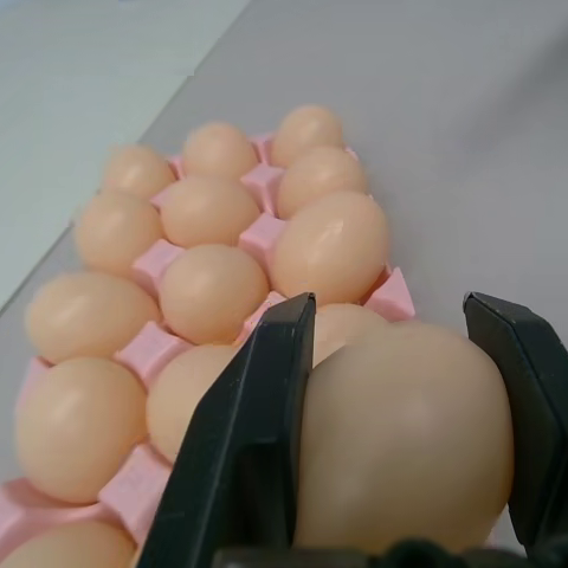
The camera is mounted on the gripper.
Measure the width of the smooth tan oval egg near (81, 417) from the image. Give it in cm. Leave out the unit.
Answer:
3.4
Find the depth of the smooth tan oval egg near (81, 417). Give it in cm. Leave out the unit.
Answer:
13.2
